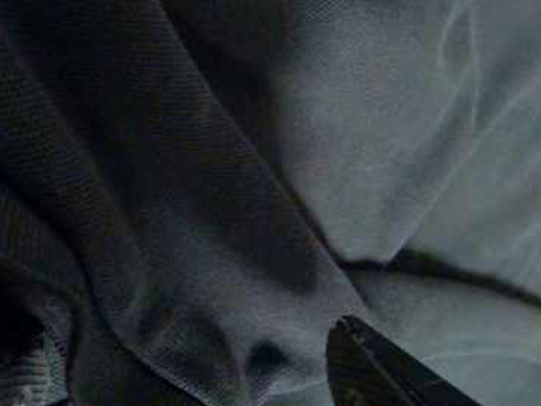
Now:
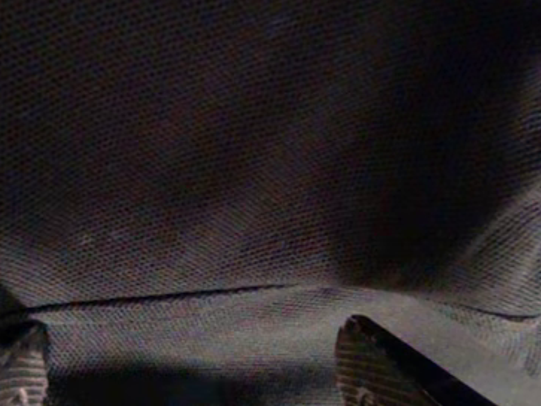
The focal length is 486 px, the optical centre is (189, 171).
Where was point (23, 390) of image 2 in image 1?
on the gripper
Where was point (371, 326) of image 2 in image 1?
on the gripper
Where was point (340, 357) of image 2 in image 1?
on the gripper
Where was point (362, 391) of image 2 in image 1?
on the gripper
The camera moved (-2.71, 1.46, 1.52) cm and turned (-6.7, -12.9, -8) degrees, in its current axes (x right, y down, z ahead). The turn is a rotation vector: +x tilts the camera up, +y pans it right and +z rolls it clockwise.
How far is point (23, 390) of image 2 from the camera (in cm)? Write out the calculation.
Same point in image 1: it moves with the camera, so can't triangulate
Depth by eye: about 8.6 cm
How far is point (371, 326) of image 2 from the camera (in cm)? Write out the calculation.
Same point in image 1: it moves with the camera, so can't triangulate
Depth by eye: about 8.5 cm
